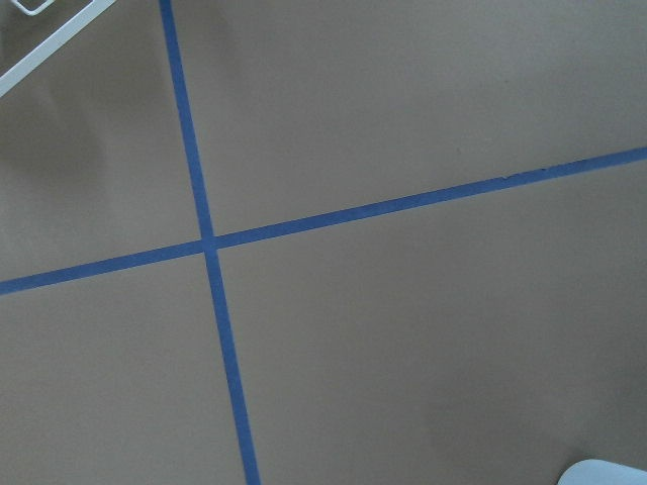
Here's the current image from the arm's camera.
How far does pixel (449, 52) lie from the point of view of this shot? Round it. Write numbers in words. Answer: Fifteen inches.
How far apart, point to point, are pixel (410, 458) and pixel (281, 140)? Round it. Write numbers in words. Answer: Ten inches.
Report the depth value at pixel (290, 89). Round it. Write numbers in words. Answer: Fifteen inches.
